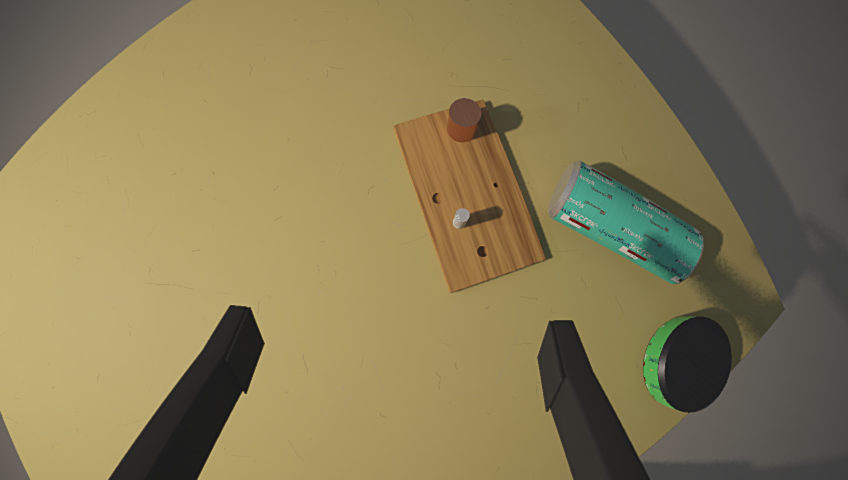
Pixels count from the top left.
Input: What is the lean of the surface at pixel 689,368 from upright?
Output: ~90°
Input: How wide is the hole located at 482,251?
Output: ~9 mm
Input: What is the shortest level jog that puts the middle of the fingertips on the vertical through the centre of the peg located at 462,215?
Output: ~84 mm
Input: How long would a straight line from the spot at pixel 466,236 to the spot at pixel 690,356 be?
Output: ~220 mm
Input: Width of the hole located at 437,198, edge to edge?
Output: ~9 mm
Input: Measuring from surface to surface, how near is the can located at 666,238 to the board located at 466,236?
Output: ~15 mm
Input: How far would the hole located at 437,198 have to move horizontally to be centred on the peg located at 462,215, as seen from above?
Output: ~27 mm
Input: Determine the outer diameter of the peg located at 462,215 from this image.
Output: ~10 mm
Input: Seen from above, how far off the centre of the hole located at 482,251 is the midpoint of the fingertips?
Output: ~76 mm
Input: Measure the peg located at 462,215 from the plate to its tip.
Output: ~30 mm
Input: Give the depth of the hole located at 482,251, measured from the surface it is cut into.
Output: ~7 mm
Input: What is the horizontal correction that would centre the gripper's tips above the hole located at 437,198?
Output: ~98 mm
